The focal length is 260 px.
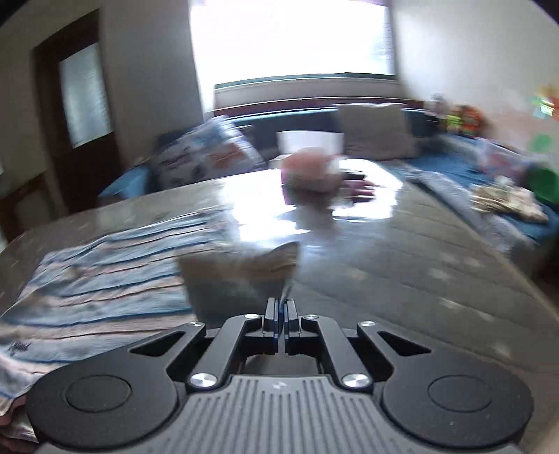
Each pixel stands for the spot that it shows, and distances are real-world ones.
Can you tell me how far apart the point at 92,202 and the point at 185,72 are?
1.543 m

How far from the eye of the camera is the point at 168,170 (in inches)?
57.83

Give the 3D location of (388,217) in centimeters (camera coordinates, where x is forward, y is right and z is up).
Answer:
(36.9, 16.5, 3.9)

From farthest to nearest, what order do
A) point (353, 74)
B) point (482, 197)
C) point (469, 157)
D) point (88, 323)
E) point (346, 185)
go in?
point (353, 74) > point (469, 157) > point (482, 197) > point (346, 185) > point (88, 323)

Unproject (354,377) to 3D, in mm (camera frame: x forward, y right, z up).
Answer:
(57, 19, -34)

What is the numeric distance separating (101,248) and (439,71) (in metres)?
2.751

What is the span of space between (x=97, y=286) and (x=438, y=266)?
1.487ft

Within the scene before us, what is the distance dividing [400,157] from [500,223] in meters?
1.036

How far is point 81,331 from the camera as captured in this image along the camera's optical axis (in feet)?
0.747

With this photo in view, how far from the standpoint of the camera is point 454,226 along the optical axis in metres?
0.328

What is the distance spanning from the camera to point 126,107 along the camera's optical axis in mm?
1604

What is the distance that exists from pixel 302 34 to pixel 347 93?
843mm

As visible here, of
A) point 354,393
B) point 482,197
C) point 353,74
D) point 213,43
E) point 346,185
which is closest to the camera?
point 354,393

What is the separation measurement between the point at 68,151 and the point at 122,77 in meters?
1.018

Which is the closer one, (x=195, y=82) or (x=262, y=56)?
(x=195, y=82)

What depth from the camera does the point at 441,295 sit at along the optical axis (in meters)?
0.227

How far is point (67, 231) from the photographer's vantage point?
0.493 meters

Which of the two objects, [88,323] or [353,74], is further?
[353,74]

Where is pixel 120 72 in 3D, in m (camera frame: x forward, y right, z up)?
(1.432, -1.290, 1.371)

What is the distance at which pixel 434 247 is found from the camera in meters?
0.294

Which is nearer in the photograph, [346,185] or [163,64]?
[346,185]

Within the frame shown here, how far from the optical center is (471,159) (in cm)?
145.7

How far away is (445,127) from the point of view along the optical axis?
1732 millimetres
